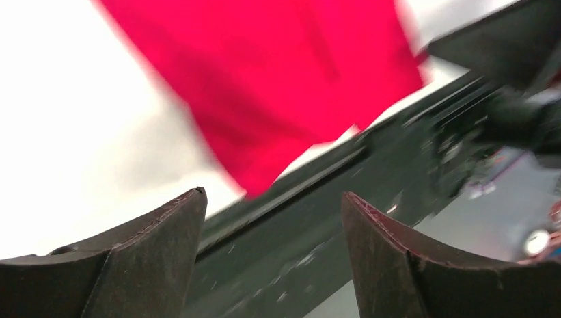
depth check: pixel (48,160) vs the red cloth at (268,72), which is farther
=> The red cloth at (268,72).
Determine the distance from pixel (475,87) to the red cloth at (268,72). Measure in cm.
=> 28.9 centimeters.
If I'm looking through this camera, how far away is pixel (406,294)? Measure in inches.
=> 2.8 inches.
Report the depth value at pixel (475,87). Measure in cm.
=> 36.2 centimeters.
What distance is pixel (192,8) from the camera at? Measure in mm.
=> 186 millimeters.
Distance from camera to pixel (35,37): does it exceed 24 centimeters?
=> No.
